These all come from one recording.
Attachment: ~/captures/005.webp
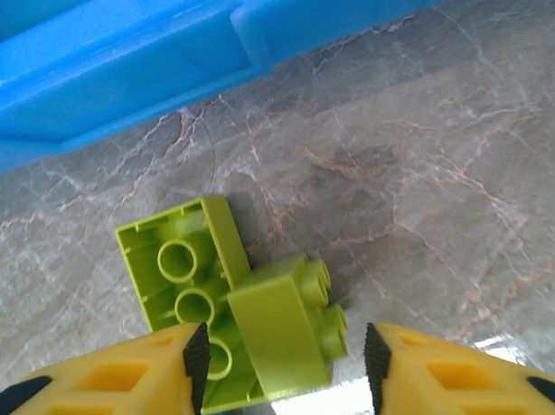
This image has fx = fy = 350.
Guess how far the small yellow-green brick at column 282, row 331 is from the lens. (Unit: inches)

3.7 inches

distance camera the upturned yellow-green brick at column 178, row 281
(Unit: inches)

4.3 inches

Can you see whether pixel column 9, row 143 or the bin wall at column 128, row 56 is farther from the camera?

Pixel column 9, row 143

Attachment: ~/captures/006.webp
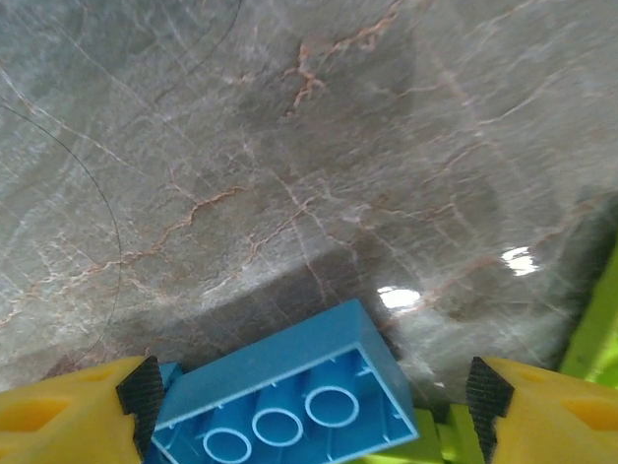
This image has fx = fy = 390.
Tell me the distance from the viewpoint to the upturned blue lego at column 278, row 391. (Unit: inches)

3.9 inches

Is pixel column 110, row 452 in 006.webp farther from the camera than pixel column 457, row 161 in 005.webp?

No

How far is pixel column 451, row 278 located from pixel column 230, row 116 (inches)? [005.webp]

3.6 inches

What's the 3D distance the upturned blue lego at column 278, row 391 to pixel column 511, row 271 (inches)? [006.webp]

2.7 inches

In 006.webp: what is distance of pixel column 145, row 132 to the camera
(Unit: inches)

3.8 inches

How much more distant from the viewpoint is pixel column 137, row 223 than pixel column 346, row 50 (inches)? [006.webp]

0.8 inches

